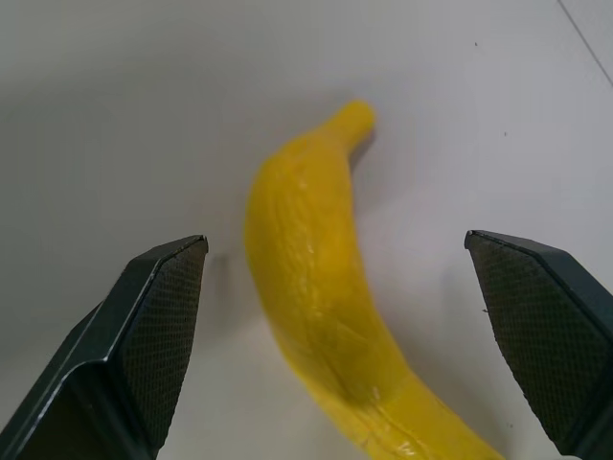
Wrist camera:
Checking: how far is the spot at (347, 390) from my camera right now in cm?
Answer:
8.8
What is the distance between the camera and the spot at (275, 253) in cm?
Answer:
9.2
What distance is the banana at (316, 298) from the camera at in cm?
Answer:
8.6
